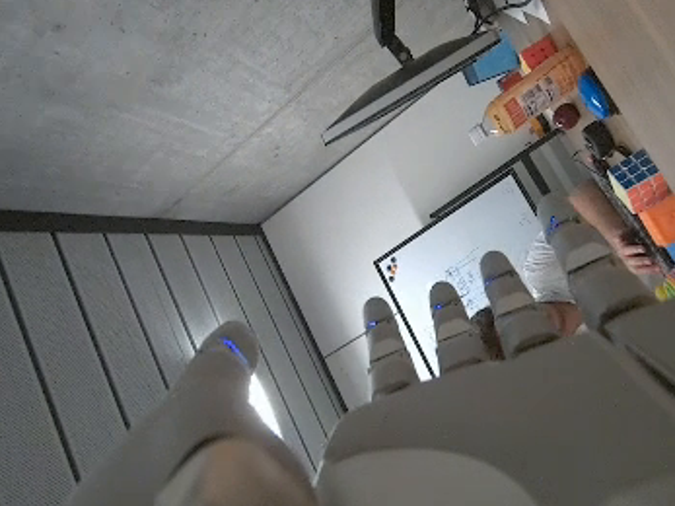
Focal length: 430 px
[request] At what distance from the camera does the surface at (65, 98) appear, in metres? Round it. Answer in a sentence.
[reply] The surface at (65, 98) lies at roughly 1.27 metres from the camera.
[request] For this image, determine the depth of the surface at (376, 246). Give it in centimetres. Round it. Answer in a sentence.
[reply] The surface at (376, 246) has a depth from the camera of 241 centimetres.
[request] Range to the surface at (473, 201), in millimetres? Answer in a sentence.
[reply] The depth of the surface at (473, 201) is 1914 millimetres.
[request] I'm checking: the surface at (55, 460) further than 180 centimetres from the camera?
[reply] nope
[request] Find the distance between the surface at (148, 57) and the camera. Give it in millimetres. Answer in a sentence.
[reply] The range from the camera to the surface at (148, 57) is 1280 millimetres.
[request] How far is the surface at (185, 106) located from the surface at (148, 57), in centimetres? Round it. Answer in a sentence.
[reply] The surface at (148, 57) lies at a distance from the surface at (185, 106) of about 25 centimetres.
